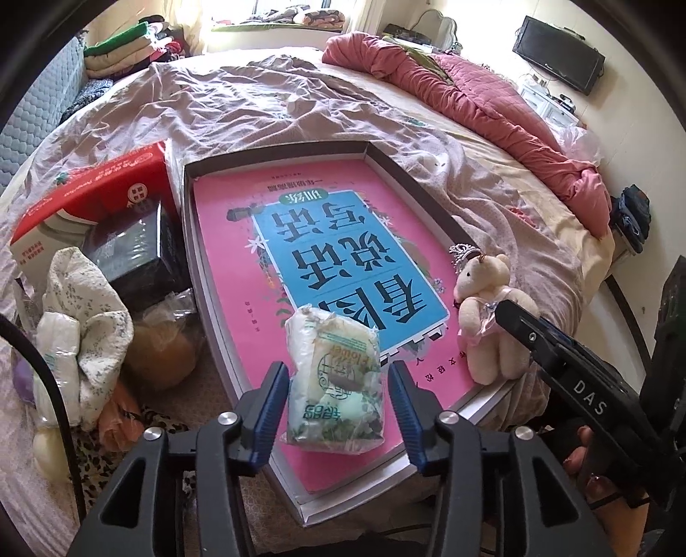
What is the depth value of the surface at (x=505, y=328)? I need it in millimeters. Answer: 148 mm
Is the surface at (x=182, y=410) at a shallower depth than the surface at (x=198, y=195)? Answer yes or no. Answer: Yes
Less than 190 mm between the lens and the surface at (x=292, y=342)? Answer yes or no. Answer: Yes
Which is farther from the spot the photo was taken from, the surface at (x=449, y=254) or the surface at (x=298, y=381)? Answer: The surface at (x=449, y=254)
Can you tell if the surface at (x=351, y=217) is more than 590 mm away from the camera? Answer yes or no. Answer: No
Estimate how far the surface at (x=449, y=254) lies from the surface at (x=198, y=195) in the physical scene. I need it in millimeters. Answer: 254 mm
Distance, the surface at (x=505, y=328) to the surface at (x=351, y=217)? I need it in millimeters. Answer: 167 mm
